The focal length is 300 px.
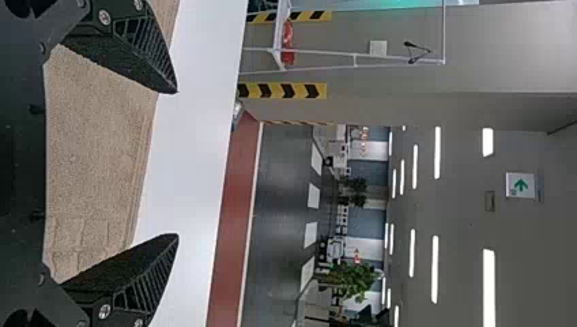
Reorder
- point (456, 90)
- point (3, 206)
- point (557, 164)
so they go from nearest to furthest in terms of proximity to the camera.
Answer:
1. point (3, 206)
2. point (456, 90)
3. point (557, 164)

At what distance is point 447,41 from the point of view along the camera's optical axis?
6.948 ft

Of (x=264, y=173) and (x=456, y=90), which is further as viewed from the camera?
(x=264, y=173)

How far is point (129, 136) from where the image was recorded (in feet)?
1.111

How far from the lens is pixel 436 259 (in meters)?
5.800

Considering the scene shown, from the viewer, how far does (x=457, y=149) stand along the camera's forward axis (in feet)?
16.534

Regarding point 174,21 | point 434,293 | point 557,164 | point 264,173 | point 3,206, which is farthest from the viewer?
point 434,293

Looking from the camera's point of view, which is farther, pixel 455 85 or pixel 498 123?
pixel 498 123

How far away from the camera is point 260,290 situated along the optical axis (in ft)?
12.276

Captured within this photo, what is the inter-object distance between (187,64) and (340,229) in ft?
42.378

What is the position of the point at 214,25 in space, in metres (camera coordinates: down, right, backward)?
(-0.245, -0.141, -0.527)

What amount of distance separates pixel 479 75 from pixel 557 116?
31.89 inches

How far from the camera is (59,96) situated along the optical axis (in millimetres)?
258

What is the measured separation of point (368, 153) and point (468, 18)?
1111.0 cm

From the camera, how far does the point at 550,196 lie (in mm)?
2529

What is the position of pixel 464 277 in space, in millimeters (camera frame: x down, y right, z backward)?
(1698, 2538, -4327)

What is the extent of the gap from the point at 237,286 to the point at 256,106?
5.879 feet

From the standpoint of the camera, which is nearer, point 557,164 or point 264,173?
point 557,164

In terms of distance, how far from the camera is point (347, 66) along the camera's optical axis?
2.095 metres

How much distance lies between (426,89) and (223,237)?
2.106m

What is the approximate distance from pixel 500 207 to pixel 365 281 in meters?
6.204

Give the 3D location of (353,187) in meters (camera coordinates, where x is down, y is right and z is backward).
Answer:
(1.099, 2.640, -12.970)

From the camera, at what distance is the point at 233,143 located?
278.1cm
